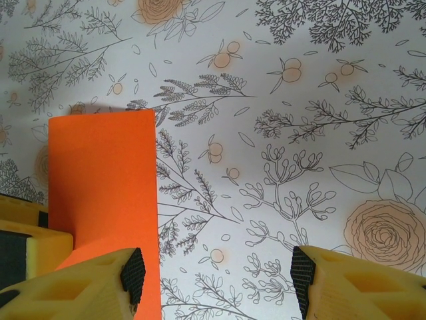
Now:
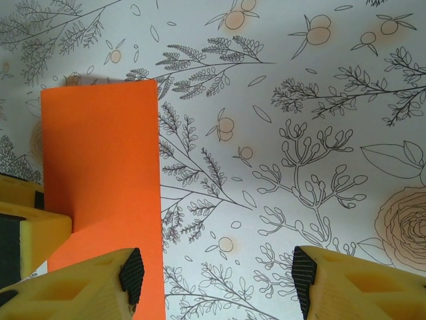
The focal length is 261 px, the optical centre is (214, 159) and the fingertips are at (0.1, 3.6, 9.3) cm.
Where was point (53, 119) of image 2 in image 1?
[59, 144]
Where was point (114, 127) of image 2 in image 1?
[115, 151]
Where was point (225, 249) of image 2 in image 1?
[217, 259]
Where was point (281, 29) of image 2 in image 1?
[261, 69]
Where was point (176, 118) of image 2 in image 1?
[171, 143]
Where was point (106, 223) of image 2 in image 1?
[106, 239]
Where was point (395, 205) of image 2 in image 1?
[359, 216]
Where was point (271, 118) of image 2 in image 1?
[254, 143]
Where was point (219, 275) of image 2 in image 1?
[212, 284]
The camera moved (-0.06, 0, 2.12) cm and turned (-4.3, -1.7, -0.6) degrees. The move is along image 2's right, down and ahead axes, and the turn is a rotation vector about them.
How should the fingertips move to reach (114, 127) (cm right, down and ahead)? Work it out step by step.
In image 1: (115, 151)
Lens distortion: small
With the camera's turn undone = (115, 151) rotated by (4.3, 1.7, 0.6) degrees = (123, 131)
Parallax in x = 123 - 114 = 9 px, too small to triangulate
Depth by eye ≈ 17.7 cm
Right of the camera = (x - centre x) × depth / focal length = (114 - 214) × 17.7 / 261 = -6.8 cm
Down from the camera = (y - centre y) × depth / focal length = (127 - 159) × 17.7 / 261 = -2.2 cm
From the fingertips = (right, down, depth) - fingertips = (-6.8, -2.2, 17.7) - (0.1, 3.6, 9.3) = (-6.9, -5.8, 8.4) cm
Between the fingers? no
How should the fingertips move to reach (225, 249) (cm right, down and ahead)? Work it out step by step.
In image 1: (217, 259)
Lens distortion: small, but there's too little parallax to triangulate reliably
Depth by eye ≈ 15.2 cm
Right of the camera = (x - centre x) × depth / focal length = (225 - 214) × 15.2 / 261 = 0.6 cm
Down from the camera = (y - centre y) × depth / focal length = (249 - 159) × 15.2 / 261 = 5.2 cm
From the fingertips = (right, down, depth) - fingertips = (0.6, 5.2, 15.2) - (0.1, 3.6, 9.3) = (0.5, 1.6, 5.9) cm
Between the fingers? no
